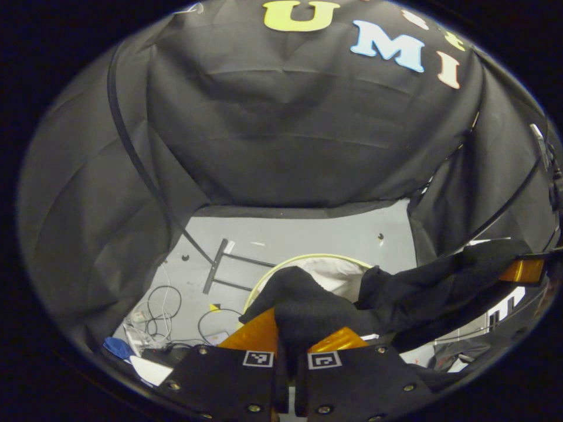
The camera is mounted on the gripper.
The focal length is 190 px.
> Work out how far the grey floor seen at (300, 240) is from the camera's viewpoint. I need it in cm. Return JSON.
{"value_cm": 85.9}
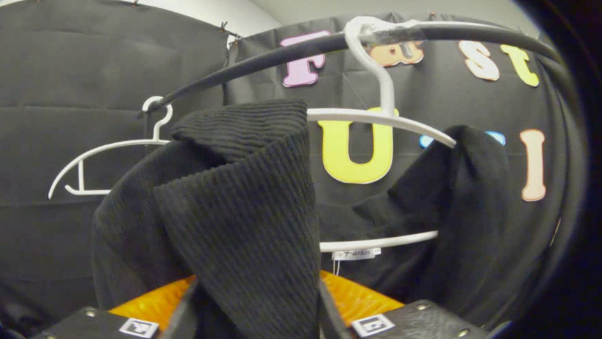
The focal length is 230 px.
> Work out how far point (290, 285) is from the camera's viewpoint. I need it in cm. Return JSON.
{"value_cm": 8.5}
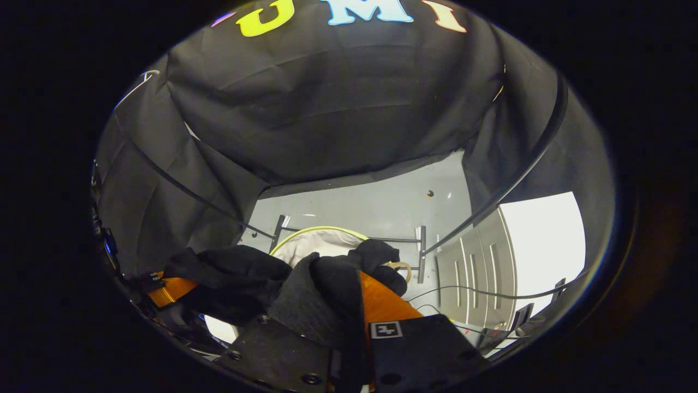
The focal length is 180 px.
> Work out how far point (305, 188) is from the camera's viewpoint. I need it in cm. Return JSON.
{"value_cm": 105.9}
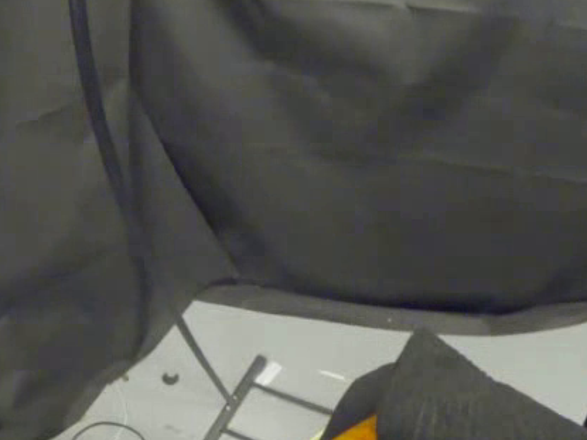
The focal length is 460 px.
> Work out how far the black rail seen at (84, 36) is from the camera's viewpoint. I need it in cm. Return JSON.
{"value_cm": 42.6}
